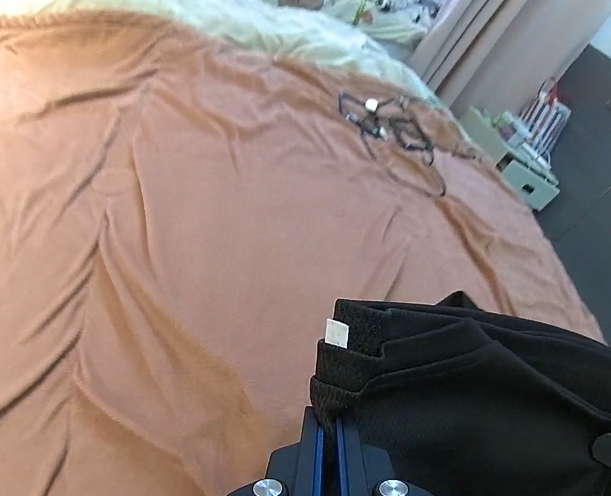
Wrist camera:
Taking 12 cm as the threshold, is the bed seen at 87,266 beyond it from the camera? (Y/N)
Y

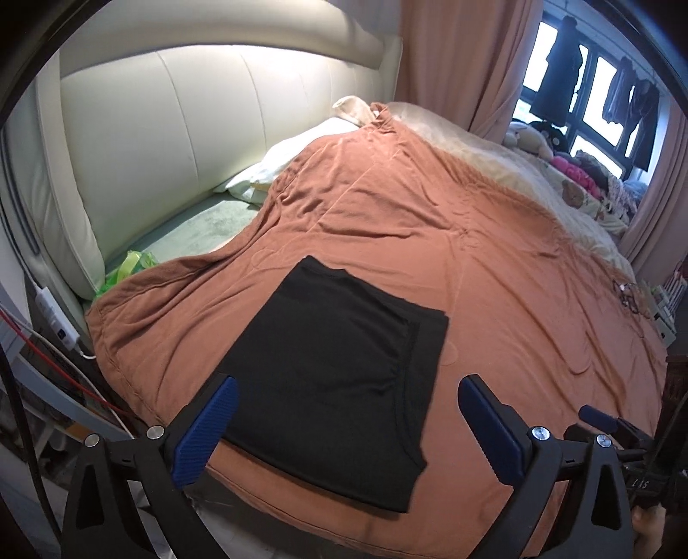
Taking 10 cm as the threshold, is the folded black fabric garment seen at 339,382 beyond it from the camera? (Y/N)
Y

